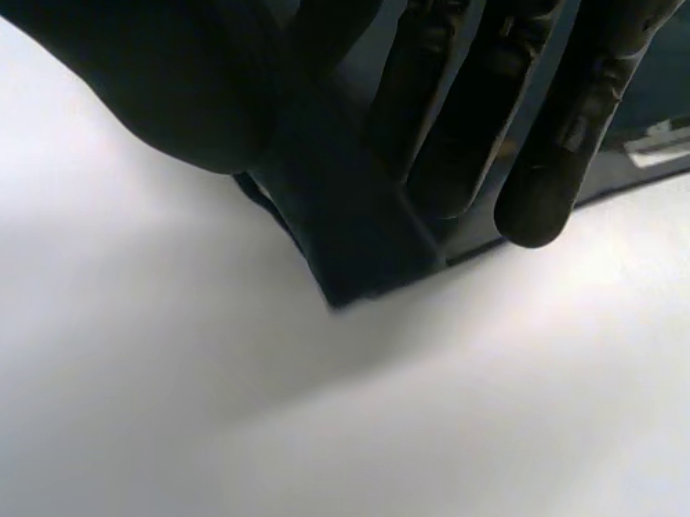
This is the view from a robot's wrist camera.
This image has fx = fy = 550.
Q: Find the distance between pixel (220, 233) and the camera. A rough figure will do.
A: 24 cm
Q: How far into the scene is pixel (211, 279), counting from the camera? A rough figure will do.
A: 24 cm
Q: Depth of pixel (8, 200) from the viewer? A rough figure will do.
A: 23 cm
